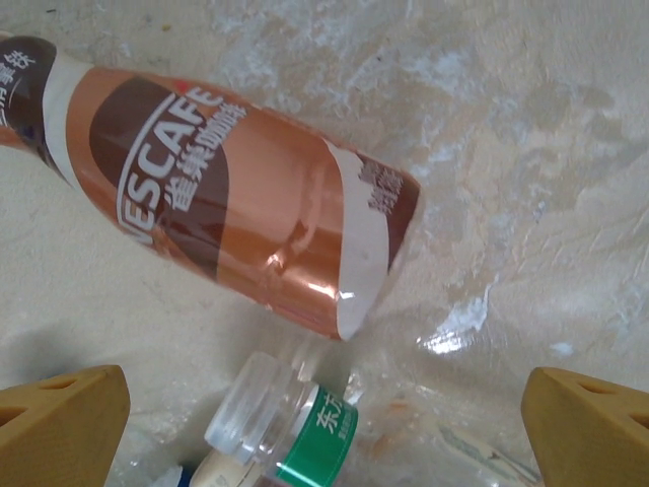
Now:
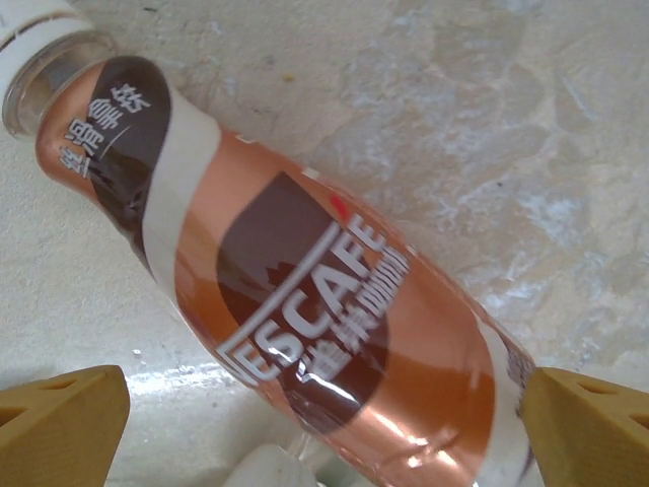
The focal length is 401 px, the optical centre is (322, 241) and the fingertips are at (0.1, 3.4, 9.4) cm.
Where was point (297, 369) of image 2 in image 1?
[164, 208]
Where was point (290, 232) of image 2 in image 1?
[137, 108]
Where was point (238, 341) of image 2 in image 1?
[121, 201]
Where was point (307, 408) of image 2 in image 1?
[190, 243]
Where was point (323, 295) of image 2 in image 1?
[164, 142]
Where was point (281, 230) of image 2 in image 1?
[130, 109]
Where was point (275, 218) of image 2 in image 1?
[126, 103]
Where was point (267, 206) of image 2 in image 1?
[120, 97]
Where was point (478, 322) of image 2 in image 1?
[329, 146]
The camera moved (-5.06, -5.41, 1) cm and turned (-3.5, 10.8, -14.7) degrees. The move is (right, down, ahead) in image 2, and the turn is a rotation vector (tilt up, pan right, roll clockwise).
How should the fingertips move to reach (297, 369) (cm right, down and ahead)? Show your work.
In image 1: (164, 208)
Lens distortion: small
Corrected for the turn = (164, 208) rotated by (3.5, -10.8, 14.7) degrees = (86, 125)
Shift in y = 125 - 369 = -244 px
Pixels from centre = 125 - 241 = -116 px
Depth = (focal length * move down - pixels from centre * move ahead) / shift = (401 * (-5.41) - (-116) * 1) / (-244) = (-2169.41 - (-116)) / (-244) = -2053.41 / (-244) = 8.4 cm
Right of the camera = (x - centre x) * depth / focal length = (297 - 322) * 8.4 / 401 = -0.5 cm
Down from the camera = (y - centre y) * depth / focal length = (369 - 241) * 8.4 / 401 = 2.7 cm
Offset = (right, down, depth) - fingertips = (-0.5, 2.7, 8.4) - (0.1, 3.4, 9.4) = (-0.6, -0.7, -1.0) cm
Between the fingers? maybe
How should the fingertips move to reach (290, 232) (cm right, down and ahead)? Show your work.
In image 1: (137, 108)
Lens distortion: small
Corrected for the turn = (137, 108) rotated by (3.5, -10.8, 14.7) degrees = (80, 5)
Shift in y = 5 - 232 = -227 px
Pixels from centre = 5 - 241 = -236 px
Depth = (focal length * move down - pixels from centre * move ahead) / shift = (401 * (-5.41) - (-236) * 1) / (-227) = (-2169.41 - (-236)) / (-227) = -1933.41 / (-227) = 8.5 cm
Right of the camera = (x - centre x) * depth / focal length = (290 - 322) * 8.5 / 401 = -0.7 cm
Down from the camera = (y - centre y) * depth / focal length = (232 - 241) * 8.5 / 401 = -0.2 cm
Offset = (right, down, depth) - fingertips = (-0.7, -0.2, 8.5) - (0.1, 3.4, 9.4) = (-0.8, -3.6, -0.9) cm
Between the fingers? no
